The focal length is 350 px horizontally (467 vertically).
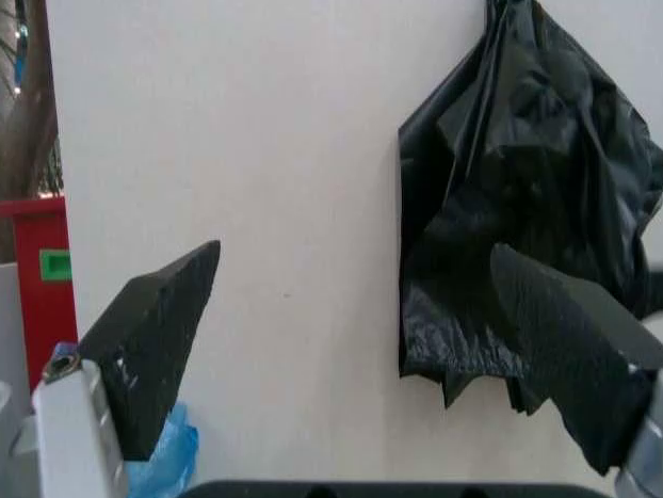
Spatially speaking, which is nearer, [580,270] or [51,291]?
[580,270]

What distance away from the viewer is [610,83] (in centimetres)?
41.9

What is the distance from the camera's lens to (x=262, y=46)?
1.650ft

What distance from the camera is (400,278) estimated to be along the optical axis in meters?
0.526

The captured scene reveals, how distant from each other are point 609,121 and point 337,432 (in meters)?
0.500

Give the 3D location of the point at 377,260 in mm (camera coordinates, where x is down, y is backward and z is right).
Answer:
(14, -542, 73)

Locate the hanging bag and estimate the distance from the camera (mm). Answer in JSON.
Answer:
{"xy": [519, 210], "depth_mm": 406}

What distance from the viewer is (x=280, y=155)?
0.526m

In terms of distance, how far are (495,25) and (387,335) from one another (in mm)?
359

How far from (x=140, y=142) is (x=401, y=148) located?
400mm

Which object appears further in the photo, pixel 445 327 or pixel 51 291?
pixel 51 291

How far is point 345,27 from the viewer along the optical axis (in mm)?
498

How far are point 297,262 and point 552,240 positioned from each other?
34.3cm

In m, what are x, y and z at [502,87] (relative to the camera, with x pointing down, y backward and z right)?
(-0.138, -0.401, 0.197)

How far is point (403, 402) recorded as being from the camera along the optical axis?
570 millimetres

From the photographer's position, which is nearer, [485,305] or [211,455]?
[485,305]

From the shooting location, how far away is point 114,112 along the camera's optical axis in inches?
20.89

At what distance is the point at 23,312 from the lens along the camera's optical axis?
2.293 ft
